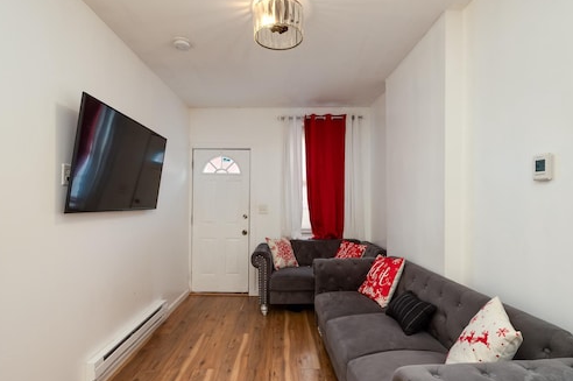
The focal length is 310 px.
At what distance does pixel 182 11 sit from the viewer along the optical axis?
85.4 inches

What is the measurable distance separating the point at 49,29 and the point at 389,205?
316 cm

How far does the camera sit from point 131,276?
8.88ft

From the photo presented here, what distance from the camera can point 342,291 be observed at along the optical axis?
9.65 ft

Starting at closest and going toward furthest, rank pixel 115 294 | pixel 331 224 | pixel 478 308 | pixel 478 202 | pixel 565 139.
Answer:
1. pixel 565 139
2. pixel 478 308
3. pixel 478 202
4. pixel 115 294
5. pixel 331 224

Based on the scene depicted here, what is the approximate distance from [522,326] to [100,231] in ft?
8.54

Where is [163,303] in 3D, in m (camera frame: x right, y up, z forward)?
(-1.31, -1.21, 3.25)

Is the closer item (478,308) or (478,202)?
(478,308)

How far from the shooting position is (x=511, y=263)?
1.76 m

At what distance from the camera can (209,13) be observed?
7.22 ft

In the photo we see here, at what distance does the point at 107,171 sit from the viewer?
215 centimetres

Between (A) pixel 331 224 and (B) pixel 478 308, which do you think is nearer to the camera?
(B) pixel 478 308

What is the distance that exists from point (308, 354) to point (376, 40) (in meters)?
2.76

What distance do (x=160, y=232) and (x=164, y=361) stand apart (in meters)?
1.36

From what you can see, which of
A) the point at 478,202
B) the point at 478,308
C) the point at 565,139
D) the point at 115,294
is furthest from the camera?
the point at 115,294

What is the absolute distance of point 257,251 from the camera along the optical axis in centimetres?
372

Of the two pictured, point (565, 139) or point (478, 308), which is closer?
point (565, 139)

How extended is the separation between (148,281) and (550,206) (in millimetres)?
3205

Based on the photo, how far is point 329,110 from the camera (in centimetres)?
450

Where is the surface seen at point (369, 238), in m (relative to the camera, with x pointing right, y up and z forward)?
(1.19, -0.69, 4.44)

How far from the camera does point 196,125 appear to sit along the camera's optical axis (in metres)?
4.54

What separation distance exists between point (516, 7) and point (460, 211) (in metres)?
1.26

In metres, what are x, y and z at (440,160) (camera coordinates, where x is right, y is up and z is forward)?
(1.14, 0.22, 2.30)
